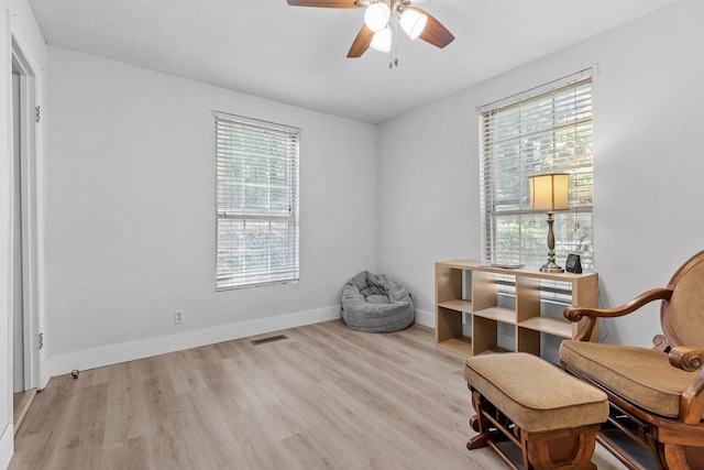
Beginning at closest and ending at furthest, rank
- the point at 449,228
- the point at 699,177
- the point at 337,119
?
the point at 699,177
the point at 449,228
the point at 337,119

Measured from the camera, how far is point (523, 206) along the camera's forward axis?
2998mm

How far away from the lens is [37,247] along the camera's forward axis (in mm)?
2326

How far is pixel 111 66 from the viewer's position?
111 inches

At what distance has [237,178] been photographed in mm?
3496

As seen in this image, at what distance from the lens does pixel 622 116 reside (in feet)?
7.74

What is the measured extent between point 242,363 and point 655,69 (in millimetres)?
3683

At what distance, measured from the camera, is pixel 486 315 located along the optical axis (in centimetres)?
284

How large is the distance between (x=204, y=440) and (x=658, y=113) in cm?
340

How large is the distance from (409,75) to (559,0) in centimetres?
126

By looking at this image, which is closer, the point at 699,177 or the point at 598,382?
the point at 598,382

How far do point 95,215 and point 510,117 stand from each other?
12.1ft

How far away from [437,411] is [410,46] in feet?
8.53

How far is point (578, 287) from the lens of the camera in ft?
7.39

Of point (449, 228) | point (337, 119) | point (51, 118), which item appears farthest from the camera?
point (337, 119)

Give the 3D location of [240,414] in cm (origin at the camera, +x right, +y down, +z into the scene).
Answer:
(-68, 110, 206)

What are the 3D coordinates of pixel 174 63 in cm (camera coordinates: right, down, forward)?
(-152, -146, 287)

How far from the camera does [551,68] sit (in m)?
2.74

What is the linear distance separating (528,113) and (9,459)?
4.07m

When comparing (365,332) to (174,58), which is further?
(365,332)

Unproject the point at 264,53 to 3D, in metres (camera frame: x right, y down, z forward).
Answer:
(-0.70, -1.45, 2.70)

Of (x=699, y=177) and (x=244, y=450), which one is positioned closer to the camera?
(x=244, y=450)

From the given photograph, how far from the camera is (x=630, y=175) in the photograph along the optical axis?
233 centimetres
